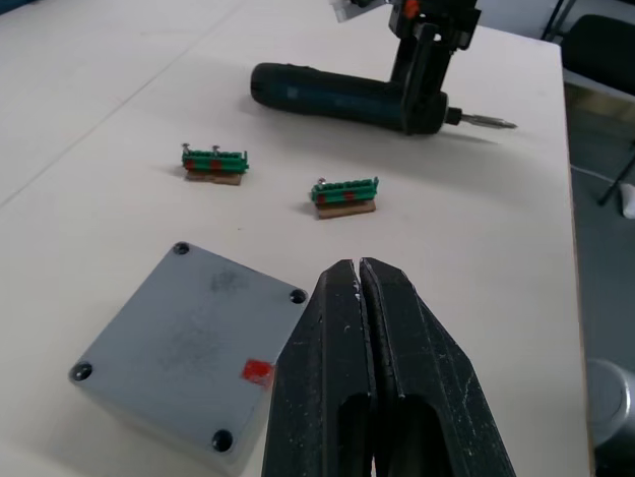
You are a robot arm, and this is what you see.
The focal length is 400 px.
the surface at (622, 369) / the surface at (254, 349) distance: 0.35 m
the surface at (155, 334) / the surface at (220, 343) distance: 0.03 m
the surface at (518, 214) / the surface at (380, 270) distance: 0.27 m
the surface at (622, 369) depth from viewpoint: 0.35 m
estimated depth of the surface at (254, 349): 0.17 m
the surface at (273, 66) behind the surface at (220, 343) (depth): 0.20 m
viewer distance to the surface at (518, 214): 0.31 m
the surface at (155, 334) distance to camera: 0.17 m
